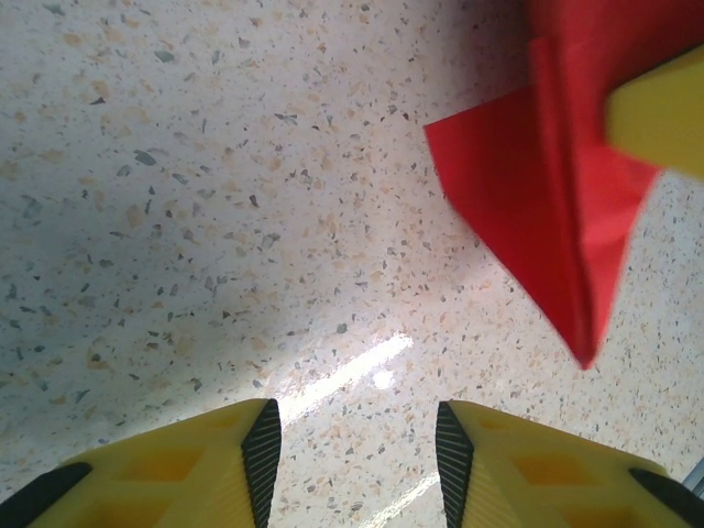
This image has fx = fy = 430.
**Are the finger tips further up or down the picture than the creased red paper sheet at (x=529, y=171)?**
Down.

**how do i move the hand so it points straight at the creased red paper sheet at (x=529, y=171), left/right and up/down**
2.3 in right / 1.4 in up.

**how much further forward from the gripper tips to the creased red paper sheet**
3.0 in.

